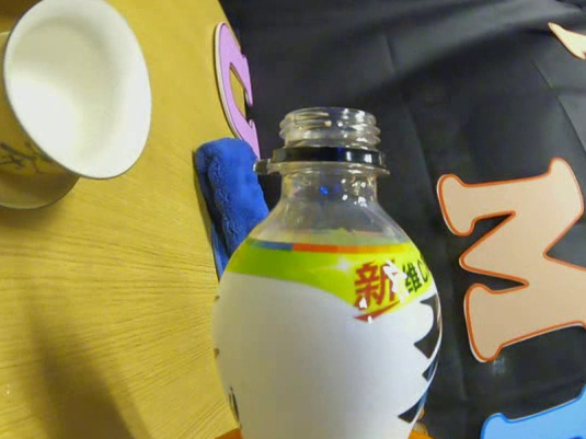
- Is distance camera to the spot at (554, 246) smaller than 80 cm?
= Yes.
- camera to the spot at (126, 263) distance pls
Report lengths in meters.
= 0.217
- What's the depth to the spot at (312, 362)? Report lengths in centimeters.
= 6.7
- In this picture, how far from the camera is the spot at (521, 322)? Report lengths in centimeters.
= 46.2
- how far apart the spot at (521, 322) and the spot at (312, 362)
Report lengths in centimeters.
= 55.9
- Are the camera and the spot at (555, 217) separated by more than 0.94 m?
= No.
